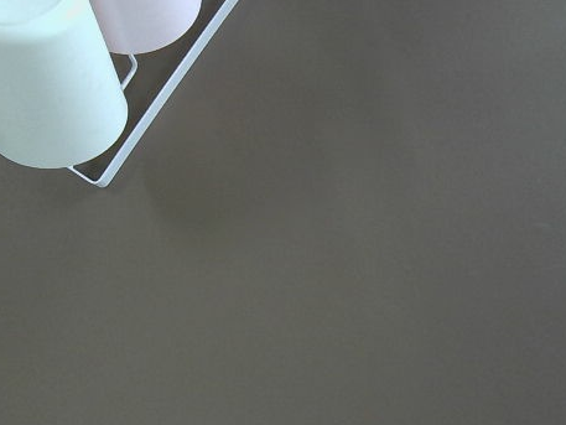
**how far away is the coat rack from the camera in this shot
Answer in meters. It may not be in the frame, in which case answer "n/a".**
n/a

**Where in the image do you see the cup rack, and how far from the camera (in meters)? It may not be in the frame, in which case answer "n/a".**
(177, 74), 0.412 metres

